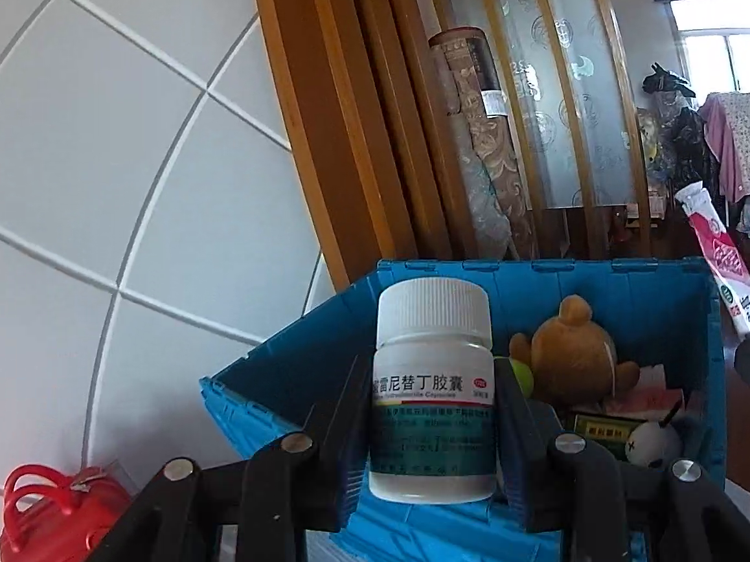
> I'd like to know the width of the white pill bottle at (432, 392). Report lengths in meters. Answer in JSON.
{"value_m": 0.032}
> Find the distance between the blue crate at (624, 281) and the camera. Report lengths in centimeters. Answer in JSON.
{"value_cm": 48.7}
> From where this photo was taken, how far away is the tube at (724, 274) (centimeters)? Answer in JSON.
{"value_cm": 11.4}
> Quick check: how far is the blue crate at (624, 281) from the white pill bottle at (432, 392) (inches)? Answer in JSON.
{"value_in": 18.6}
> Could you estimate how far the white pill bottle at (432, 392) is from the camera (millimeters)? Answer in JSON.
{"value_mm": 94}
